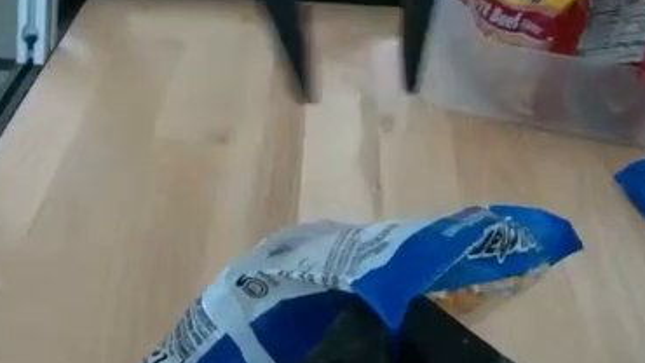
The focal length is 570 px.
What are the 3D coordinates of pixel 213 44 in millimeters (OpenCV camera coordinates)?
(-81, -101, 422)

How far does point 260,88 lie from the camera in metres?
0.386

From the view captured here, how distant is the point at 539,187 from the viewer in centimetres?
33.1

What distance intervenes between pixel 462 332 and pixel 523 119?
0.315 m

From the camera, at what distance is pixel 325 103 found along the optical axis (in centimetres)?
37.9

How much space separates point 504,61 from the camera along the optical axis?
0.348 metres

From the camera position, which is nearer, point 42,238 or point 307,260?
point 307,260

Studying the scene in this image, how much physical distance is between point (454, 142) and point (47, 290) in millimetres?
245

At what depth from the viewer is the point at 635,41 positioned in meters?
0.316

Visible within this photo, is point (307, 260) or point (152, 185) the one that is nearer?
point (307, 260)

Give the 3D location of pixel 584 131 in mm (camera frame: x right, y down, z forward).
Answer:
(169, -32, 363)

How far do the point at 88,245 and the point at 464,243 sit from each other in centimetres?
23.2

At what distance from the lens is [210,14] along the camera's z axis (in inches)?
17.81

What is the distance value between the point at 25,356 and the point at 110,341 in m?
0.036

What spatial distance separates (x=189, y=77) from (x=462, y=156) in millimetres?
192

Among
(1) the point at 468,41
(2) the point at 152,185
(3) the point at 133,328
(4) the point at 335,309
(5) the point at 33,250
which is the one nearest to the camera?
(4) the point at 335,309

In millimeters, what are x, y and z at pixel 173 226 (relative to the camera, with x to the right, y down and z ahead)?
(-79, 24, 297)

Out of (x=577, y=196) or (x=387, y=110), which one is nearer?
(x=577, y=196)

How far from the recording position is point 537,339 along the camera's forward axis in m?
0.258

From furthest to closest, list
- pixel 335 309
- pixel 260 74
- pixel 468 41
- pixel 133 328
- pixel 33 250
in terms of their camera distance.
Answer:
pixel 260 74 > pixel 468 41 > pixel 33 250 > pixel 133 328 > pixel 335 309

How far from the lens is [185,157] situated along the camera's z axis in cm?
33.5

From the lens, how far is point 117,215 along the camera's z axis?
11.83 inches

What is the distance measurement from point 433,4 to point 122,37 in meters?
0.321
